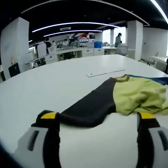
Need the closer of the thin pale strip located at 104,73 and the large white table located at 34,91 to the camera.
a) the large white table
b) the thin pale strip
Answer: a
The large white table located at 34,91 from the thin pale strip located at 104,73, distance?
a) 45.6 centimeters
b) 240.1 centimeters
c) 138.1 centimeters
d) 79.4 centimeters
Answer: a
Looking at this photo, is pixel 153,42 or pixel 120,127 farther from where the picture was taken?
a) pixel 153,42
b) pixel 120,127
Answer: a
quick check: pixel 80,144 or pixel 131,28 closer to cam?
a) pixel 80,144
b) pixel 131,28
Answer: a
